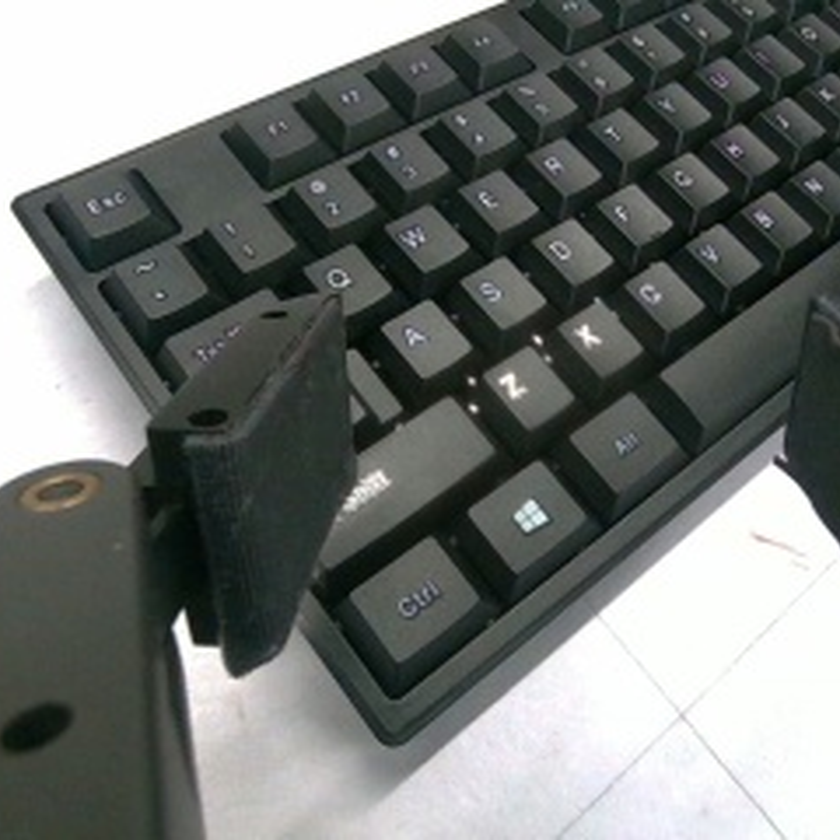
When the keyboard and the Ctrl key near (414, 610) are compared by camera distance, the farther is the keyboard.
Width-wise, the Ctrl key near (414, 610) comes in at 2.0 cm.
